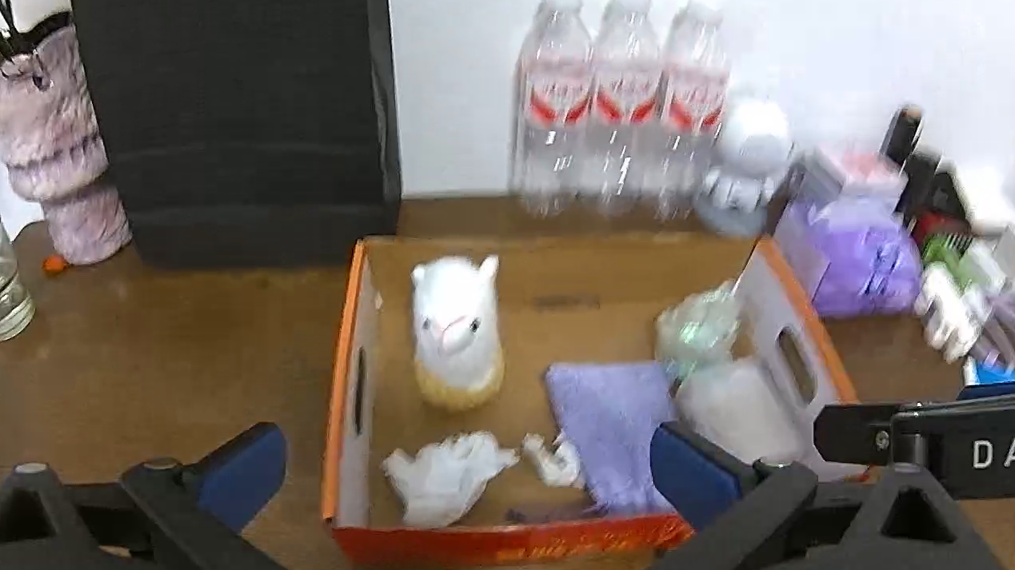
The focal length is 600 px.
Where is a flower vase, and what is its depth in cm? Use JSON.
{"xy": [34, 97], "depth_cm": 38.8}
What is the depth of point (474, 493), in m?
0.330
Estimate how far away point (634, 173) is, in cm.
54.1
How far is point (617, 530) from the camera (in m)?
0.290
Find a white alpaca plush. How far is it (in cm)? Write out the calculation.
Location: (457, 306)
Edges: (415, 335), (498, 331)
Span in the image = √((498 − 415)² + (335 − 331)²) = 83 px
Real span ≈ 4.8 cm
Distance from the camera = focal length × real span ÷ span in the image = 600 × 4.8 ÷ 83 = 34.7 cm
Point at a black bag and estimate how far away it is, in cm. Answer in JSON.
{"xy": [234, 43], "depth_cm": 38.4}
